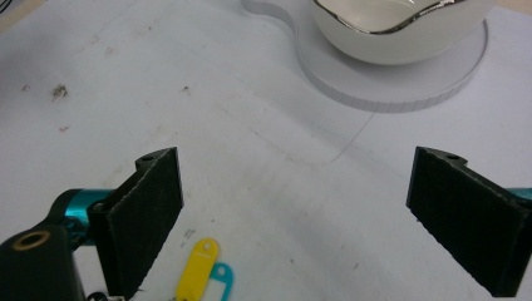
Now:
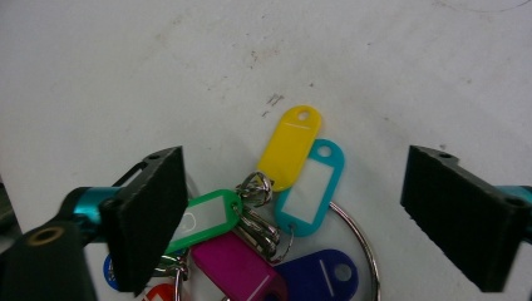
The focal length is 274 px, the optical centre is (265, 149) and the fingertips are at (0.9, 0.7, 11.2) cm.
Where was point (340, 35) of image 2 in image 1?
[230, 182]
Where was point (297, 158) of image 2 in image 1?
[202, 280]
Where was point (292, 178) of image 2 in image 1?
[199, 296]
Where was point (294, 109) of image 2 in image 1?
[201, 241]
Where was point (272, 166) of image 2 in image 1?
[186, 288]
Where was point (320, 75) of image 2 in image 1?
[218, 213]
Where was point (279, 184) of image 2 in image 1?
out of view
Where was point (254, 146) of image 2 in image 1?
[175, 272]
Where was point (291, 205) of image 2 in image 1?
out of view
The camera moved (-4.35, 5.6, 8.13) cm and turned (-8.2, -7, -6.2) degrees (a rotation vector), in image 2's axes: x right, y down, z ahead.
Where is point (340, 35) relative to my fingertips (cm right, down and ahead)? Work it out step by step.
Match in image 1: (230, 182)
Lens distortion: small
Without the rotation = (230, 182) rotated by (8.2, 7, 6.2) degrees = (263, 140)
Parallax in y = 140 - 35 = 105 px
Pixels from centre = 140 - 149 = -9 px
Depth = (focal length * move down - pixels from centre * move ahead) / parallax = (274 * 5.6 - (-9) * 8.13) / 105 = (1534.4 - (-73.17)) / 105 = 1607.57 / 105 = 15.3 cm
Right of the camera = (x - centre x) * depth / focal length = (340 - 265) * 15.3 / 274 = 4.2 cm
Down from the camera = (y - centre y) * depth / focal length = (35 - 149) * 15.3 / 274 = -6.4 cm
Offset = (right, down, depth) - fingertips = (4.2, -6.4, 15.3) - (0.9, 0.7, 11.2) = (3.3, -7.1, 4.1) cm
Would the fingertips close on that exact spot? no
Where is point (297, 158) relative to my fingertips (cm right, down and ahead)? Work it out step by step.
Match in image 1: (202, 280)
Lens distortion: small
Without the rotation = (202, 280) rotated by (8.2, 7, 6.2) degrees = (228, 227)
Parallax in x = 228 - 297 = -69 px
Pixels from centre = 228 - 265 = -37 px
Depth = (focal length * move right - pixels from centre * move ahead) / parallax = (274 * (-4.35) - (-37) * 8.13) / (-69) = (-1191.9 - (-300.81)) / (-69) = -891.09 / (-69) = 12.9 cm
Right of the camera = (x - centre x) * depth / focal length = (297 - 265) * 12.9 / 274 = 1.5 cm
Down from the camera = (y - centre y) * depth / focal length = (158 - 149) * 12.9 / 274 = 0.4 cm
Offset = (right, down, depth) - fingertips = (1.5, 0.4, 12.9) - (0.9, 0.7, 11.2) = (0.6, -0.3, 1.7) cm
Would the fingertips close on that exact spot? no
